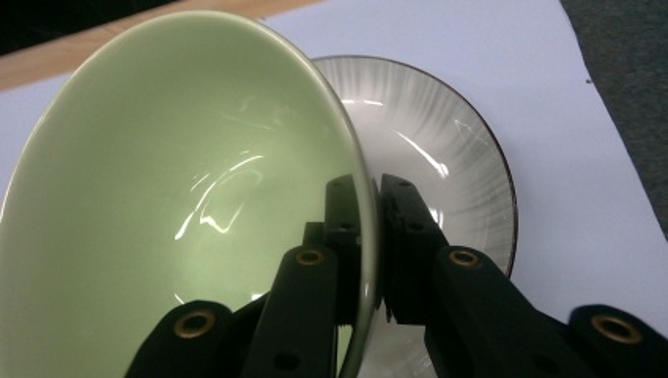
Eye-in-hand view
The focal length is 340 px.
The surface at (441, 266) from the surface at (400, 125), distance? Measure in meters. 0.129 meters.
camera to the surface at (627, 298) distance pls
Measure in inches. 5.3 inches.
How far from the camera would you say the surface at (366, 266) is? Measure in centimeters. 7.6 centimeters.
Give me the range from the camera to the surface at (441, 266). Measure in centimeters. 6.8 centimeters.
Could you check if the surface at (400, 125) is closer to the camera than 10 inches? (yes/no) Yes.
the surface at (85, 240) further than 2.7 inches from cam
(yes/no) Yes.
